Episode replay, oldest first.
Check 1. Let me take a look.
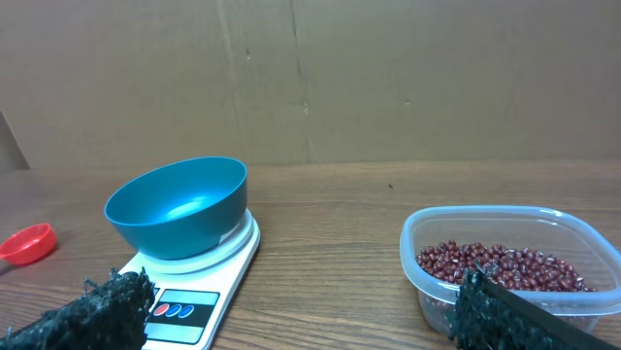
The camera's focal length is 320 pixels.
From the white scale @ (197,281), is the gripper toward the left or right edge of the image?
Right
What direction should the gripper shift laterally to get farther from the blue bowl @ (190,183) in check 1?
Right
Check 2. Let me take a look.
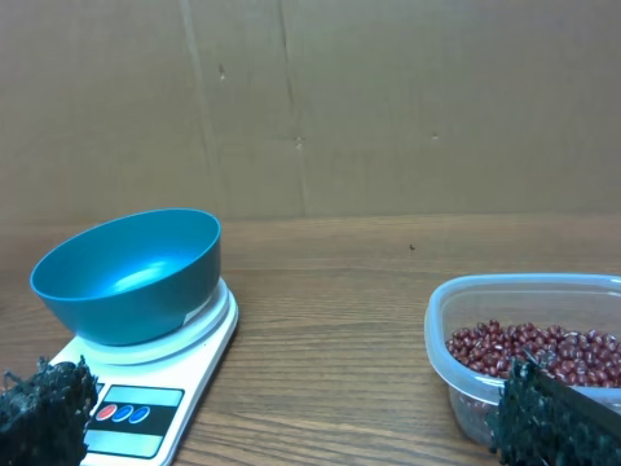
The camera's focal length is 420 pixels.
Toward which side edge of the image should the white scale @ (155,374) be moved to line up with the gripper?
Right
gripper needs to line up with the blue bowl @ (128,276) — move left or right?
Left
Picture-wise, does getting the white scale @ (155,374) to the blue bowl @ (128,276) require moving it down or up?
Up
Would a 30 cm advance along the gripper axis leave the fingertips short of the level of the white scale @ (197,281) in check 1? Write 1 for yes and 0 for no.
0
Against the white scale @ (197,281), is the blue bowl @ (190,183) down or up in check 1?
Up
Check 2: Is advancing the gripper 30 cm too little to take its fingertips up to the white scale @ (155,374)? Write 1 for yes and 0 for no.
0
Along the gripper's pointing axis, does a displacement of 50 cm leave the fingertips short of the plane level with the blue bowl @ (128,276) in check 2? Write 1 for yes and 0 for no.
0
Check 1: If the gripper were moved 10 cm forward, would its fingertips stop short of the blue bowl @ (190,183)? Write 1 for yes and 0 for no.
1
